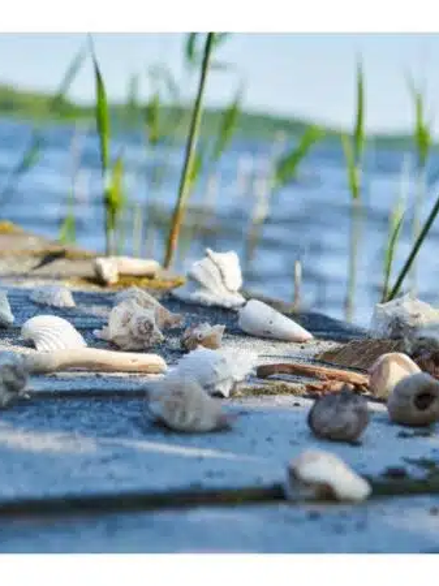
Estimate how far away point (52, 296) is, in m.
2.290
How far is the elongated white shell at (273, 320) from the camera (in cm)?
221.6
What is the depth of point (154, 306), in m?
2.213
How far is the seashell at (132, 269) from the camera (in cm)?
245.0
